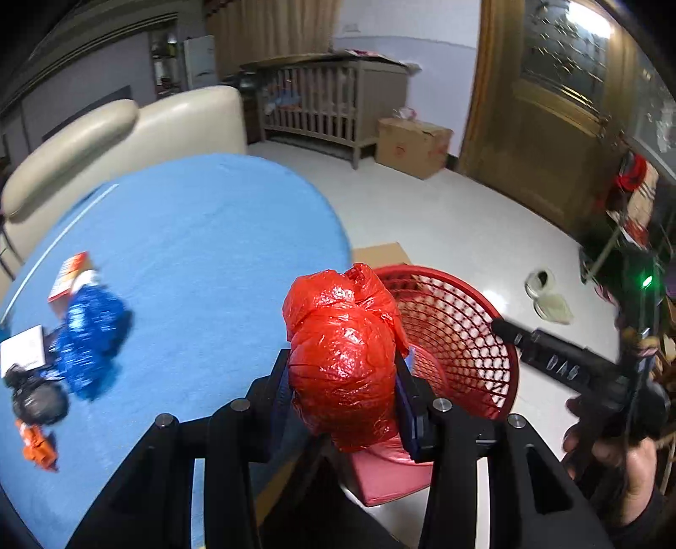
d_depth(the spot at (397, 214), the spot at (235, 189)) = 1.03 m
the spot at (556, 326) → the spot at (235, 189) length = 1.35 m
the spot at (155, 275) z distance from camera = 0.25 m
